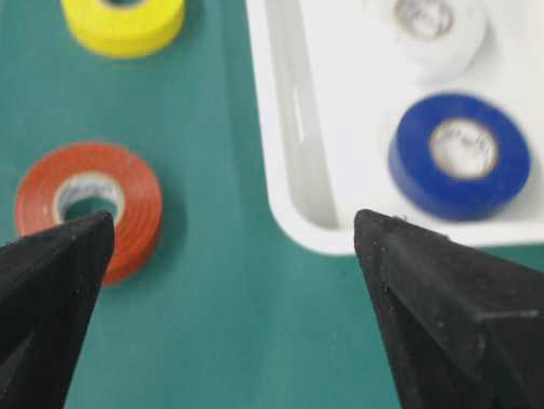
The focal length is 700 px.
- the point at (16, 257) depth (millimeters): 115
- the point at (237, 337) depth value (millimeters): 343
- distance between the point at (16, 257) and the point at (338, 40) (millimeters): 348
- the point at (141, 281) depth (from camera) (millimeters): 351
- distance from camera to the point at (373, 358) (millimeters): 346
